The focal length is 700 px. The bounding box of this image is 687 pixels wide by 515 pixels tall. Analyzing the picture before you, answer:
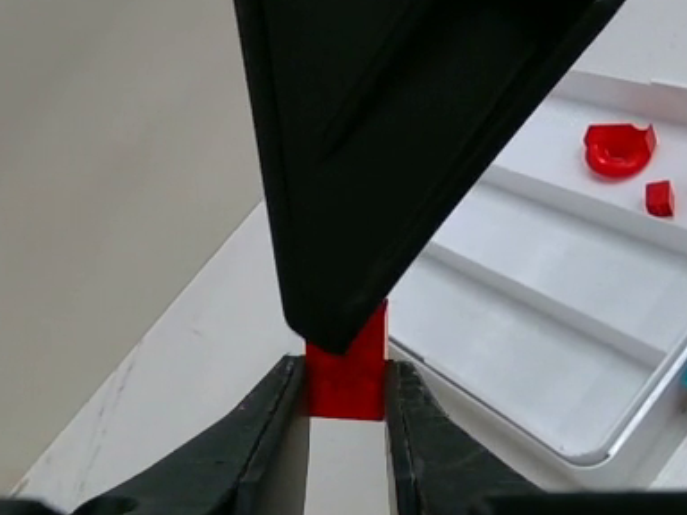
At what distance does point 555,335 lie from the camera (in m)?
0.465

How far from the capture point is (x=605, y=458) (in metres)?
0.371

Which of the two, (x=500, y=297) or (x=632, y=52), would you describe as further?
(x=632, y=52)

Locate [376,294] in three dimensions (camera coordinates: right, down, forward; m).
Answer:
(0.006, 0.006, 0.121)

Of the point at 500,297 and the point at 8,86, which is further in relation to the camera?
the point at 8,86

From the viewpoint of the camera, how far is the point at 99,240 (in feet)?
2.144

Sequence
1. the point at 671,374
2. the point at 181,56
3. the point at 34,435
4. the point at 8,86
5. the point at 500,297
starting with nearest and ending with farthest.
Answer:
the point at 671,374 < the point at 500,297 < the point at 8,86 < the point at 181,56 < the point at 34,435

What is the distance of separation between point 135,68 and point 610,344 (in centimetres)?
44.9

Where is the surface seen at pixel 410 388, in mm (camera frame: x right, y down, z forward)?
(12, 23, 122)

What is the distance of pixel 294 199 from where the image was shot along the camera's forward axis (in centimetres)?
11.8

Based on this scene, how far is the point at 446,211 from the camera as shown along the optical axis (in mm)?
117

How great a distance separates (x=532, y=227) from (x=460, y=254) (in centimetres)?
5.8

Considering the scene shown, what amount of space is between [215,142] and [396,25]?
597 mm

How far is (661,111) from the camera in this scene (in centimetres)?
52.1

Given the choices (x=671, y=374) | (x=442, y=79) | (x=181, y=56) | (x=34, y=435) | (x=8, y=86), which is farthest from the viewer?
(x=34, y=435)

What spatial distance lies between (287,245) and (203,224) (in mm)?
607

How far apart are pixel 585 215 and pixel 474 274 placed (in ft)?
0.301

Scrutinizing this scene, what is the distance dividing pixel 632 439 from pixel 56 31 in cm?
51.5

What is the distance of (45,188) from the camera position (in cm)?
60.9

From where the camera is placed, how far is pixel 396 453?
95 mm

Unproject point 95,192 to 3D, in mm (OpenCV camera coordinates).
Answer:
(-220, -58, 635)

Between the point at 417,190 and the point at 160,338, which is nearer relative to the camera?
the point at 417,190

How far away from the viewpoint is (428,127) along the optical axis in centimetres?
11.4
